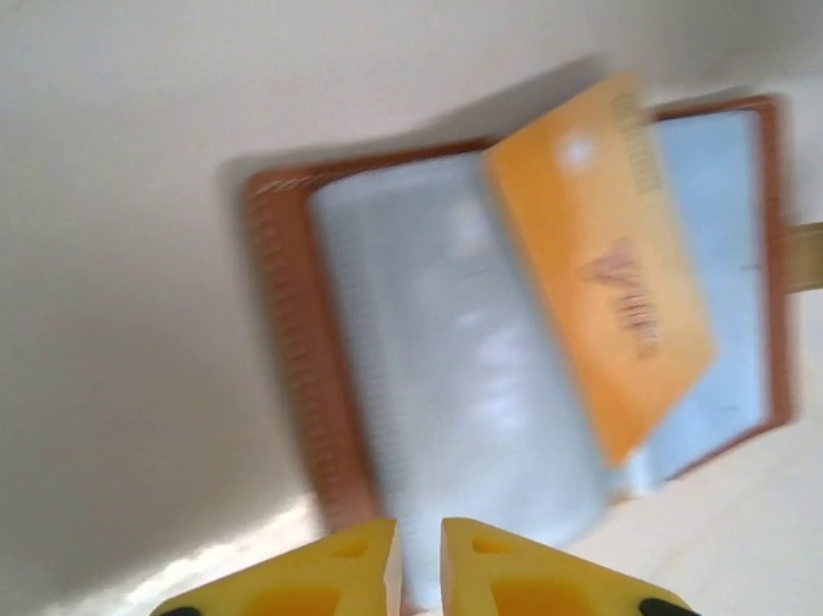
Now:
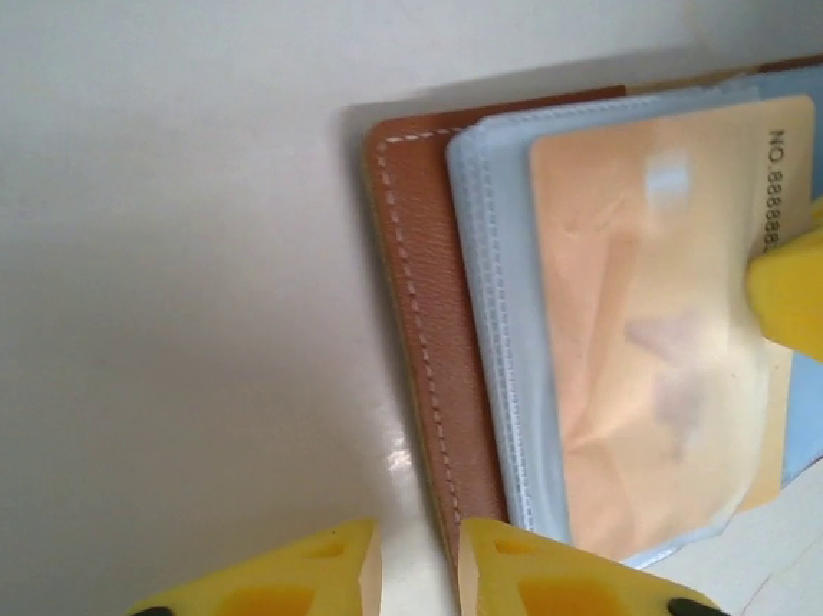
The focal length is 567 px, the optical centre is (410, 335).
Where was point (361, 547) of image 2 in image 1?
on the gripper
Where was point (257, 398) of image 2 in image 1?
[158, 389]
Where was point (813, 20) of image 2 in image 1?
[672, 46]
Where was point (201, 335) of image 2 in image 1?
[105, 338]
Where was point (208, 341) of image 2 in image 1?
[112, 342]
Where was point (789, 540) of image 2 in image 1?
[695, 516]
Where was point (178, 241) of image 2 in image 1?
[82, 262]
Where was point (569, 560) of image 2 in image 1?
on the gripper
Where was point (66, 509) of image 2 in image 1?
out of view
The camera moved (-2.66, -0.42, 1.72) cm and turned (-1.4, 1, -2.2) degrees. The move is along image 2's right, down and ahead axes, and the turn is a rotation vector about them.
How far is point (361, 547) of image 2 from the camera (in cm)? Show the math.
Same point in image 1: it moves with the camera, so can't triangulate
Estimated depth ≈ 7.9 cm
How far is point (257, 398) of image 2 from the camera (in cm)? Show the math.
Same point in image 1: (158, 389)
Lens distortion: small
Corrected for the turn = (158, 389) rotated by (1.4, -1, 2.2) degrees = (145, 365)
Disparity in x = 145 − 257 = -112 px
Pixels from centre = 145 − 410 = -265 px
Depth = (focal length × move right − pixels from centre × move ahead) / disparity = (567 × (-2.66) − (-265) × 1.72) / (-112) = (-1508.22 − (-455.8)) / (-112) = -1052.42 / (-112) = 9.4 cm
